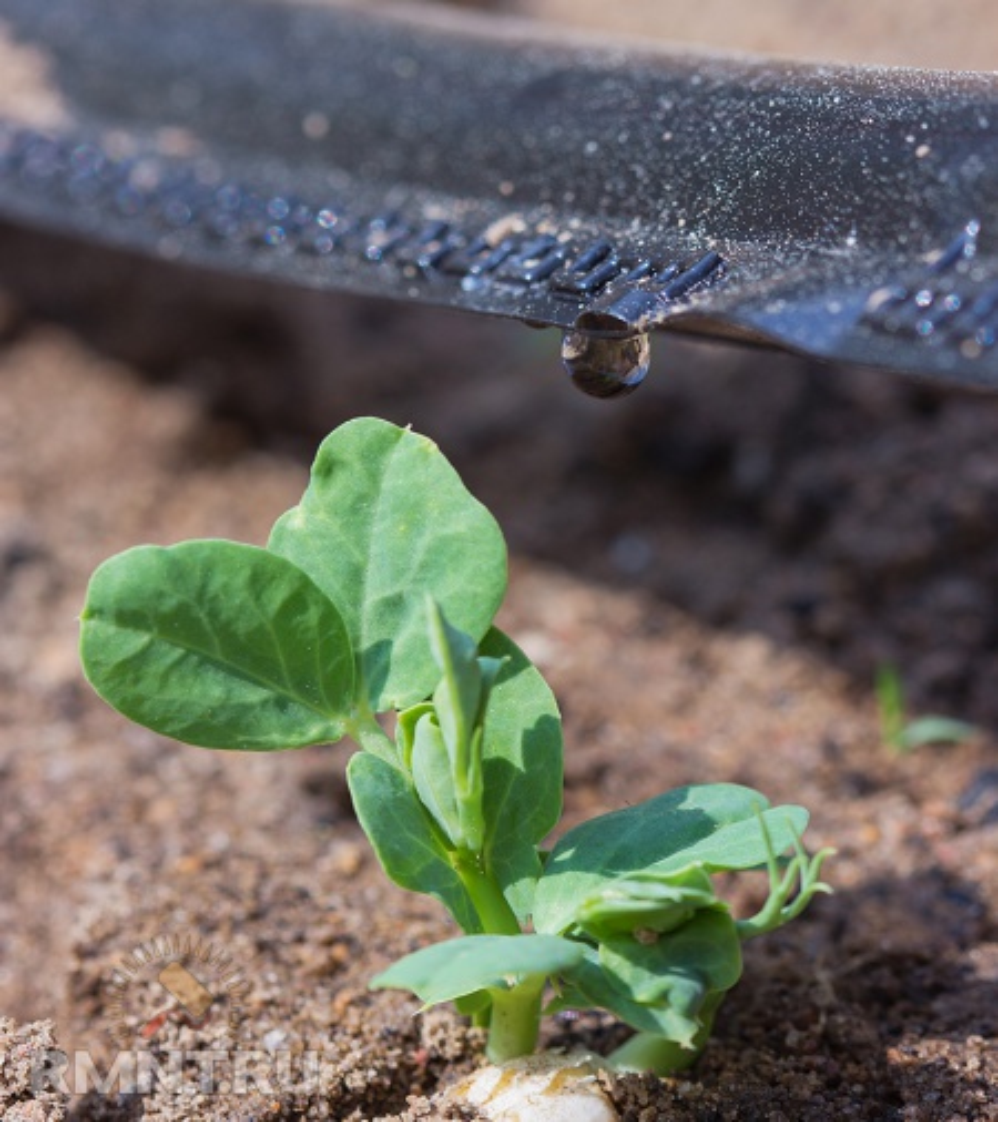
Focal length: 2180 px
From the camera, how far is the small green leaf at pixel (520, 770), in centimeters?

12.8

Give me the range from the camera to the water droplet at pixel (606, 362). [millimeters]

137

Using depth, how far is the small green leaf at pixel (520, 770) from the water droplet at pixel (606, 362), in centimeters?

2.7

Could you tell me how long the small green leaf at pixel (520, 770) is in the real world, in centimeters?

1.7

